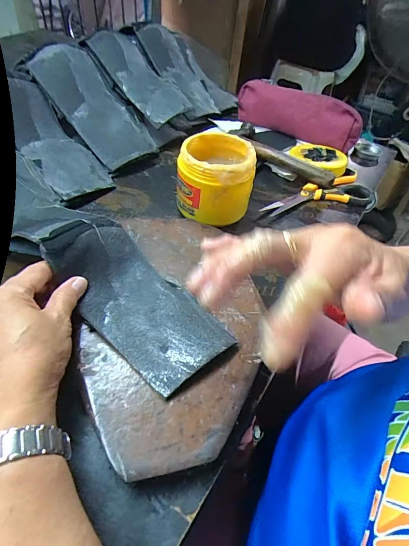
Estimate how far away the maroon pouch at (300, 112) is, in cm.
59.2
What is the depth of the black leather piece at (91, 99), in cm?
48.3
